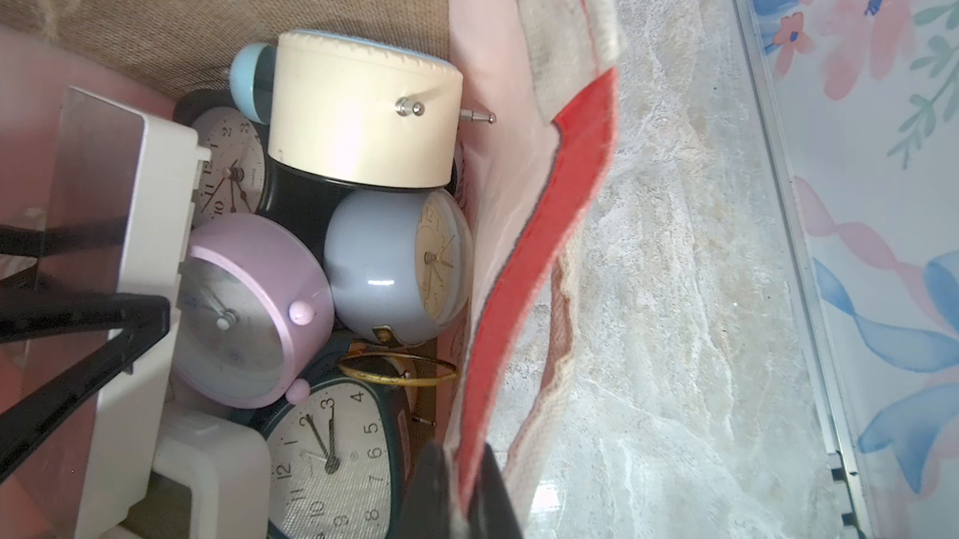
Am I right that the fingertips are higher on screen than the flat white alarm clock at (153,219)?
No.
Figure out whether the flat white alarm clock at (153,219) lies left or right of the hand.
Left.
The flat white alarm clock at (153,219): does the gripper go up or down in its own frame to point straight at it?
Up.
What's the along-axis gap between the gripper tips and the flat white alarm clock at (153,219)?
3 in.
